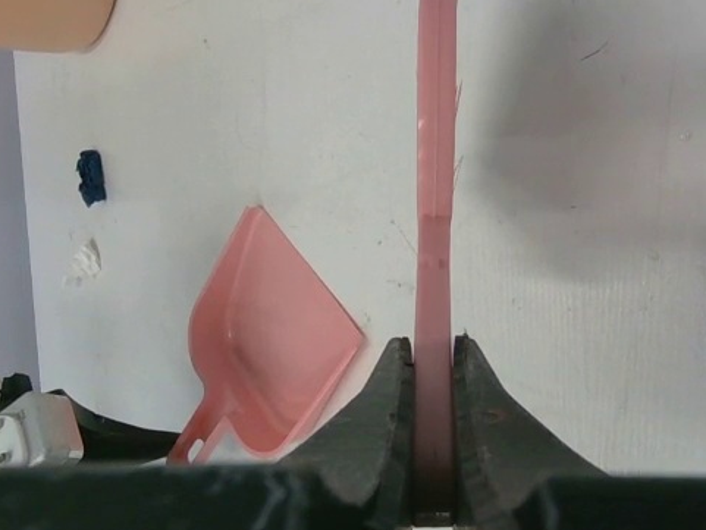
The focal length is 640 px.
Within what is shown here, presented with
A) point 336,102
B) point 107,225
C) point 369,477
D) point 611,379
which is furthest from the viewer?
point 107,225

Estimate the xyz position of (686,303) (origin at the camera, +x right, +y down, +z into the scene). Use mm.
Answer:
(134, 15, 238)

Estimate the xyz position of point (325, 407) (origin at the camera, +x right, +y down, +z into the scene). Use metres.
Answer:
(-0.017, 0.094, 0.425)

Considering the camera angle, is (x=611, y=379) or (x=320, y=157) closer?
(x=611, y=379)

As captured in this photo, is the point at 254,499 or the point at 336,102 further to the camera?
the point at 336,102

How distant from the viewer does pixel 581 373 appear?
27.6 cm

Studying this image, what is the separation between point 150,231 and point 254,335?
18.3cm

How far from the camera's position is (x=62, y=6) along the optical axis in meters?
0.60

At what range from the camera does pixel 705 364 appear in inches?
9.18

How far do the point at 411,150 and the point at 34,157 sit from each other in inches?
25.70

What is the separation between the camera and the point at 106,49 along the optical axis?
0.65 m

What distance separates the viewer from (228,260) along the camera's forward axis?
1.648 feet

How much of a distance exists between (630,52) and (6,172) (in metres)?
0.85

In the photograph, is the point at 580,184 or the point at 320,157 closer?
the point at 580,184

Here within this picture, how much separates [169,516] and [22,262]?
3.221 feet

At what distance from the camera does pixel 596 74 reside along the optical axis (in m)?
0.26

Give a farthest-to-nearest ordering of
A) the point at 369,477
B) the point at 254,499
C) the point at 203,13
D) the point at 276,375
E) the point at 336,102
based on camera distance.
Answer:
the point at 203,13 > the point at 276,375 > the point at 336,102 > the point at 369,477 > the point at 254,499

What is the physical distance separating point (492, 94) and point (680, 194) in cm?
10.6

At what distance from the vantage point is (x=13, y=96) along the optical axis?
88.9 cm

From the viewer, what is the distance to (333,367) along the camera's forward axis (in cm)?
41.4

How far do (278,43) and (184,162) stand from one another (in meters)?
0.16

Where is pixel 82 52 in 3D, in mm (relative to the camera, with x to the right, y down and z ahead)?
(-271, -216, 690)

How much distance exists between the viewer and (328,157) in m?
0.40
